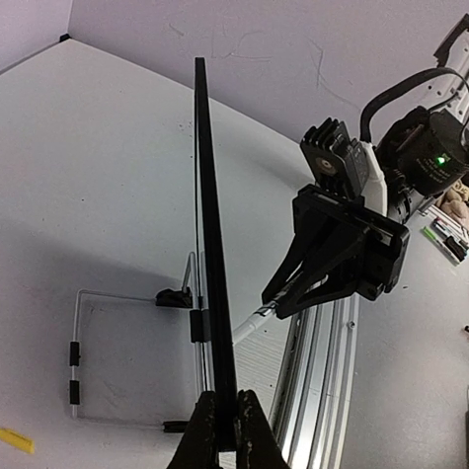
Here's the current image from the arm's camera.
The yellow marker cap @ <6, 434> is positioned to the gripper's left.
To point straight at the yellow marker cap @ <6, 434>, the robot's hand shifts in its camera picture down.
